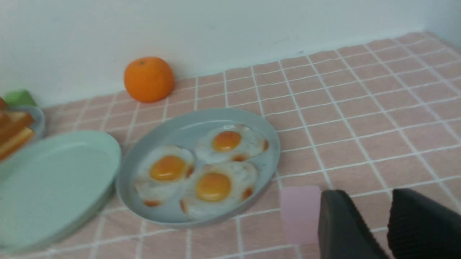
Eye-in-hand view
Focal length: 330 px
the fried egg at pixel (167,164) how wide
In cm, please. 7.8
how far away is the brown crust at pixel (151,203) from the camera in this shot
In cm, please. 34.4
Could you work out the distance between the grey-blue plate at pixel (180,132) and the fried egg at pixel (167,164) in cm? 6.5
